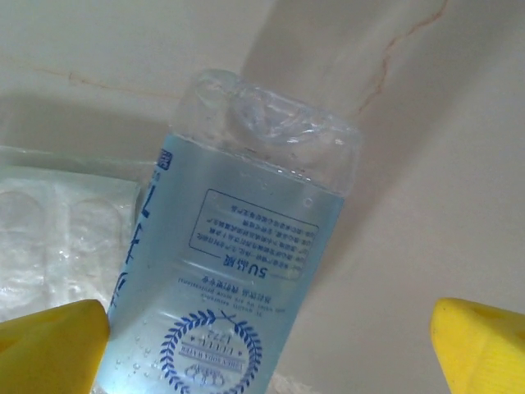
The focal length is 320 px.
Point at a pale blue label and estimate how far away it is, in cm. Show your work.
Pixel: (238, 246)
Edge pixels: (126, 259), (294, 315)
Span in pixels = sqrt((294 - 126)**2 + (315 - 259)**2) = 177 px
Physical span ~ 5.2 cm
Depth = focal length * physical span / span in pixels = 320 * 5.2 / 177 = 9.4 cm
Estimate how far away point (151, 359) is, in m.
0.089
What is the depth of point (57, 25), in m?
0.132
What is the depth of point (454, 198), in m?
0.144
